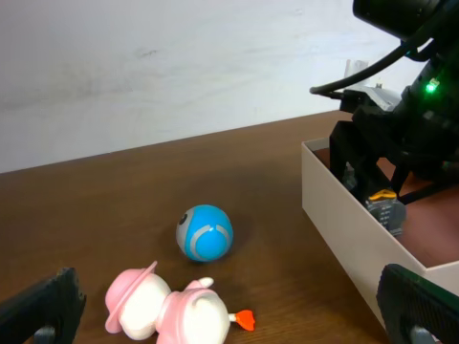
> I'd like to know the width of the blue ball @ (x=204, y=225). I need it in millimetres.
approximately 56 mm
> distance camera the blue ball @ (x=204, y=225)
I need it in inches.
approximately 12.0 in
